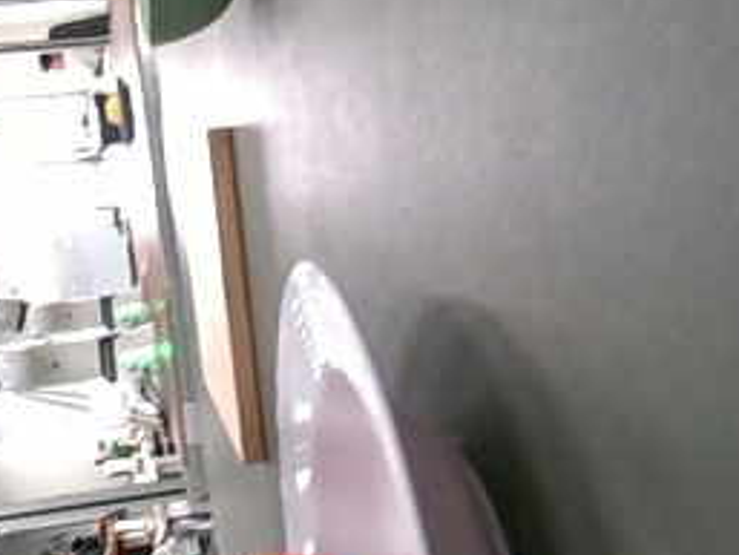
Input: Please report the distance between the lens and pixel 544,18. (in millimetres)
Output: 220 millimetres
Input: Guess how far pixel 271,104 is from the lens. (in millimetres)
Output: 556 millimetres
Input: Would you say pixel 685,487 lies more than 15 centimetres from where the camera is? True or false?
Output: true
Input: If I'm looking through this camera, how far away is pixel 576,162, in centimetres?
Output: 21.4 centimetres
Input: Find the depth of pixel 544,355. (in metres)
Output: 0.242 metres
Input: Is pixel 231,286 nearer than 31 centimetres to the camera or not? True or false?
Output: false
